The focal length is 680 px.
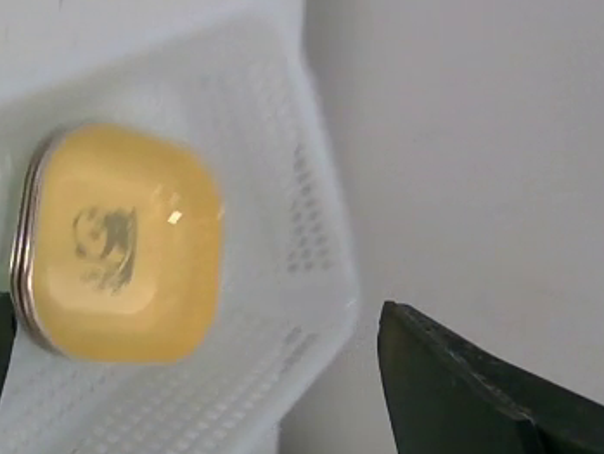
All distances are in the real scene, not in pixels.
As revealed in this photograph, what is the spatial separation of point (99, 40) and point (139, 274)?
16.8 centimetres

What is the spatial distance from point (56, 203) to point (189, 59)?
0.496 ft

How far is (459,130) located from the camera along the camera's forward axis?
24.10 inches

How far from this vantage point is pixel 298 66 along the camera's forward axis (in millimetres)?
481

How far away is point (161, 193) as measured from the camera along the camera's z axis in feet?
1.510

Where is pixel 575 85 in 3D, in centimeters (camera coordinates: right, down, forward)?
(21.0, -11.0, 55.8)

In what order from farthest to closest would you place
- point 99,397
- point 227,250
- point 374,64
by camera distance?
point 374,64, point 227,250, point 99,397

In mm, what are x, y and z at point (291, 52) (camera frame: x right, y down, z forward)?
(-8, -120, 475)

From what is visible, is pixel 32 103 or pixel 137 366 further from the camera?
pixel 137 366

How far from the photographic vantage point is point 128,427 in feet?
1.498

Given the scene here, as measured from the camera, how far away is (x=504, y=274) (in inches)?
22.77

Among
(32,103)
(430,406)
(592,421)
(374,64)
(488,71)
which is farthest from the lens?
(374,64)

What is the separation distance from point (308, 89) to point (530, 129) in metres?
0.199

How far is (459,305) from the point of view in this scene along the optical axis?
598mm

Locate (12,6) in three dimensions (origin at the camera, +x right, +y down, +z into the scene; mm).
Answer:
(-182, -140, 411)

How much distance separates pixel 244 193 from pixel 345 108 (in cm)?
20.1

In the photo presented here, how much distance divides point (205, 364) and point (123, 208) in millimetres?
143

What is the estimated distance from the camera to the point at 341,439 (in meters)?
0.653

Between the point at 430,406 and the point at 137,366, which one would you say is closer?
the point at 430,406

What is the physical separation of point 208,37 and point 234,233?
0.536ft

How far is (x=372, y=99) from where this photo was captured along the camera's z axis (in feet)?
2.190

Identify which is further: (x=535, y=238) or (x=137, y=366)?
(x=535, y=238)

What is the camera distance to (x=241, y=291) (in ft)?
1.844
